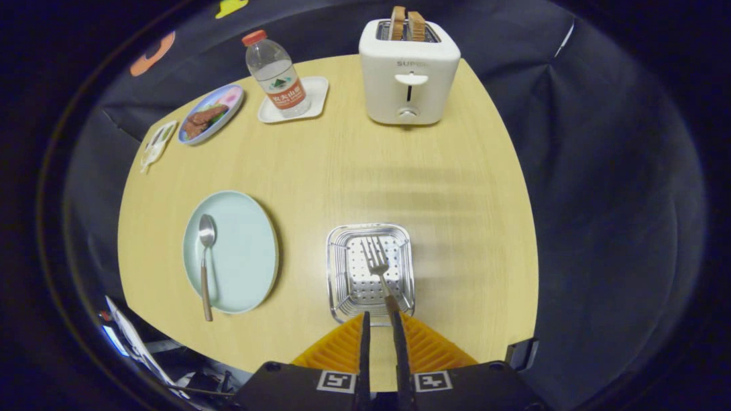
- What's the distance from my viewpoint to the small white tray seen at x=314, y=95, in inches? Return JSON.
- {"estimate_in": 15.1}
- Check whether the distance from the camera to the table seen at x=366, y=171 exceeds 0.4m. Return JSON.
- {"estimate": false}
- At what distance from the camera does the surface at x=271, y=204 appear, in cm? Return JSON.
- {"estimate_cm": 31.9}
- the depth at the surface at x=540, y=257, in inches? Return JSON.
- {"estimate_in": 14.8}
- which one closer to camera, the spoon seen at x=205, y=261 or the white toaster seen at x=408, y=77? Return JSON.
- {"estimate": "white toaster"}
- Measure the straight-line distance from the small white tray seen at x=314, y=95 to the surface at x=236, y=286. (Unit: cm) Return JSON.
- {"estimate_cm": 42.7}
